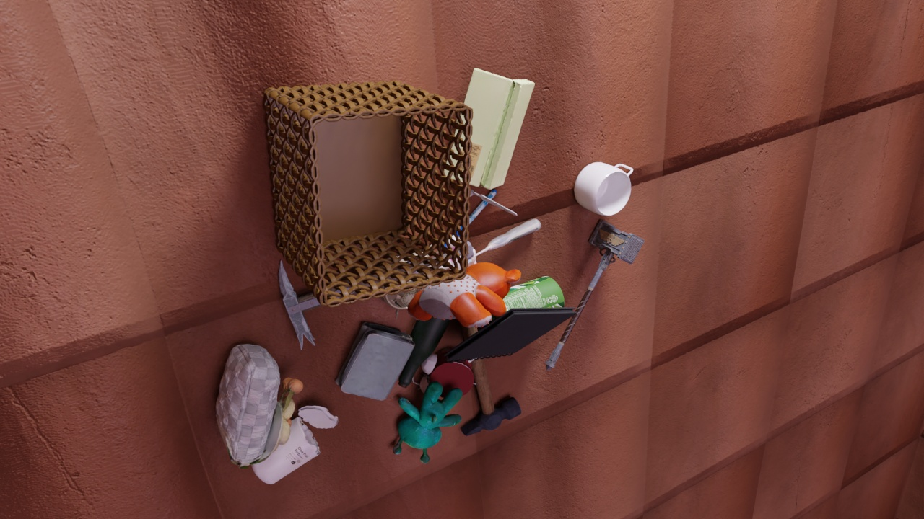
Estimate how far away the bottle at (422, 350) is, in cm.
119.9
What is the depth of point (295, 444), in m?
1.087
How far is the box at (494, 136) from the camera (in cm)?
109.8
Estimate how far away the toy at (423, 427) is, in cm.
124.5
